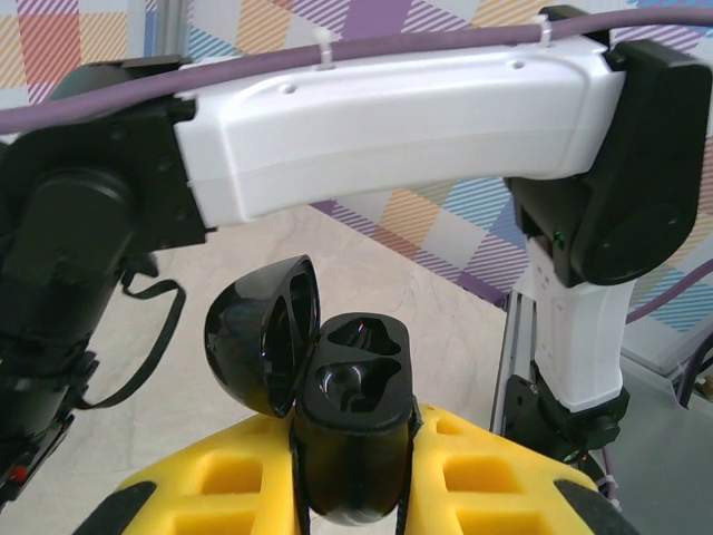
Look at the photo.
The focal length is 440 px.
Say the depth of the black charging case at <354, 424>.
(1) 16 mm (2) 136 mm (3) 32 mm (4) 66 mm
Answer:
(4) 66 mm
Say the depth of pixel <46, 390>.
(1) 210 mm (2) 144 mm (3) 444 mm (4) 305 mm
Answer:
(1) 210 mm
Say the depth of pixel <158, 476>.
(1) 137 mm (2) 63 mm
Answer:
(2) 63 mm
